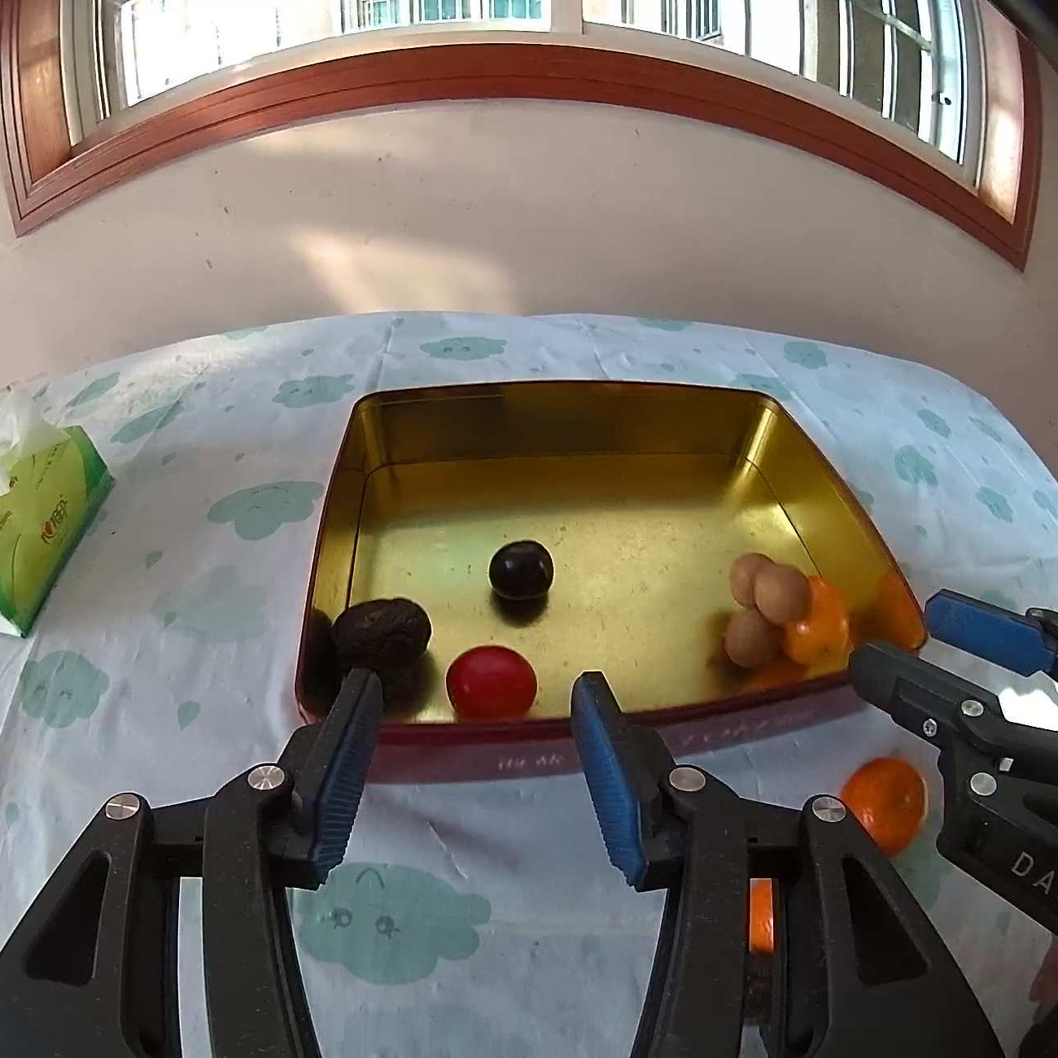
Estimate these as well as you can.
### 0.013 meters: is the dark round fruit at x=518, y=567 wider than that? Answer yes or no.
Yes

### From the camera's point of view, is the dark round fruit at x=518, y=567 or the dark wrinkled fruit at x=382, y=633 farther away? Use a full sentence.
Of the dark wrinkled fruit at x=382, y=633 and the dark round fruit at x=518, y=567, the more distant from the viewpoint is the dark round fruit.

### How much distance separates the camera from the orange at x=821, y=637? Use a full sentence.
Measured from the camera, the orange at x=821, y=637 is 0.166 meters away.

